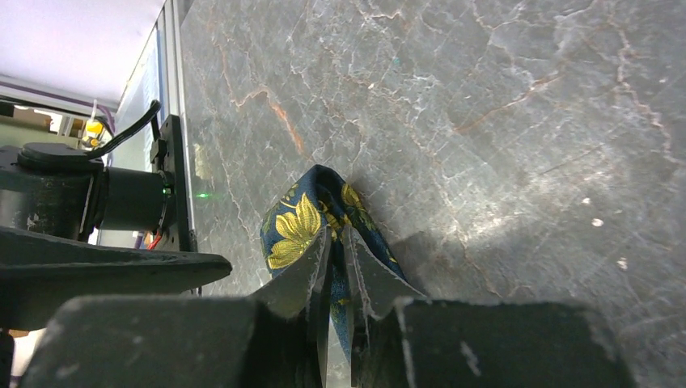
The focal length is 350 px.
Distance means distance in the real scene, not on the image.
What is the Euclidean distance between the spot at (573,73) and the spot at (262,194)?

19.7 cm

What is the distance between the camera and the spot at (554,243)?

11.8 cm

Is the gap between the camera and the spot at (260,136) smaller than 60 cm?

yep

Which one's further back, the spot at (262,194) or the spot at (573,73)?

the spot at (262,194)

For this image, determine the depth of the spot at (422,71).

16.5 cm

